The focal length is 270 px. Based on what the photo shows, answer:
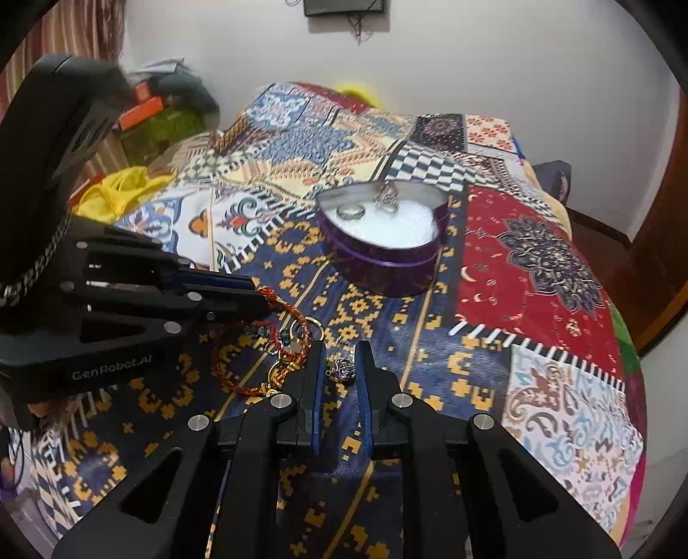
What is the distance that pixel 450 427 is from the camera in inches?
2.66

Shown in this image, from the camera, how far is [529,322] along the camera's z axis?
12.7 centimetres

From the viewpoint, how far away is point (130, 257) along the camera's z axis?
10.7 cm

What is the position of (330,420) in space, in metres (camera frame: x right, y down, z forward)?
(-0.002, 0.060, 0.107)

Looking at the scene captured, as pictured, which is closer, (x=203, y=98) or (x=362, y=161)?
(x=362, y=161)

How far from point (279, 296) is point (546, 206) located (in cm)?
40.2

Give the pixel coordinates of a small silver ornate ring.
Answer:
[344,369]

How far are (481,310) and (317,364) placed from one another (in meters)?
0.100

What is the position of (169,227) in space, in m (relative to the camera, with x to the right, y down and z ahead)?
(-0.143, -0.049, 0.194)

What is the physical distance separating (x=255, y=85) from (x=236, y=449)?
5.624 ft

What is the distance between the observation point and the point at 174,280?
0.118 metres

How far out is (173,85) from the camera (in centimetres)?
100.7

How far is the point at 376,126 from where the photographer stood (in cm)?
50.5

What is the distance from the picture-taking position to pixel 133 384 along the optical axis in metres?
0.105

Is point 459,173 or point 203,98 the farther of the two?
point 203,98

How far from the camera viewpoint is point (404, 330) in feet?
0.438

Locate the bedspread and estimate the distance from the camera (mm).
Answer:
(537,258), 166 mm

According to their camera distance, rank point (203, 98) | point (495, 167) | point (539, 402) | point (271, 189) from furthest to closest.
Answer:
point (203, 98) > point (495, 167) > point (271, 189) > point (539, 402)

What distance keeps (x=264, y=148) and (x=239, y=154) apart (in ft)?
0.115
